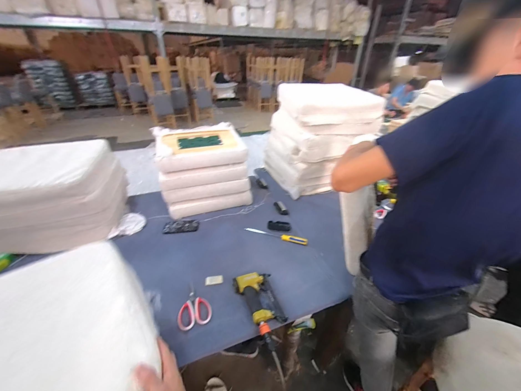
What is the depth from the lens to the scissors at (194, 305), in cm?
74.8
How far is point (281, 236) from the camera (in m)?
1.030
